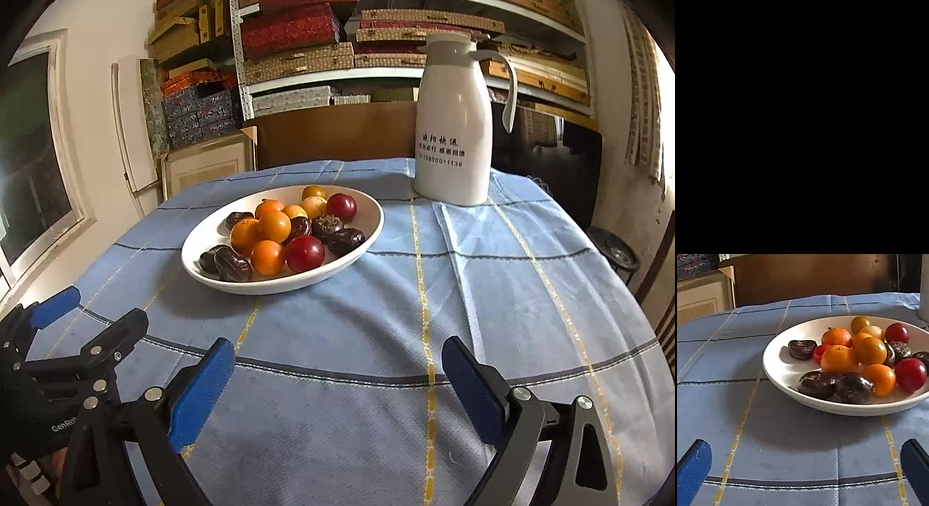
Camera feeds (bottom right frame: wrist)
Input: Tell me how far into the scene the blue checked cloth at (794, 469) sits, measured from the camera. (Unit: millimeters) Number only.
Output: 198
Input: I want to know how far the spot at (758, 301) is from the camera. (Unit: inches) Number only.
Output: 45.7
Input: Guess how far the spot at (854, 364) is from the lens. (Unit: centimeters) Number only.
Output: 26.6
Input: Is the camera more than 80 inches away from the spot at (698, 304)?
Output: nope
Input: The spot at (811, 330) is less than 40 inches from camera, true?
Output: yep
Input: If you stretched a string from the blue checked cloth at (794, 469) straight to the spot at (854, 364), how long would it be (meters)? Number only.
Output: 0.137
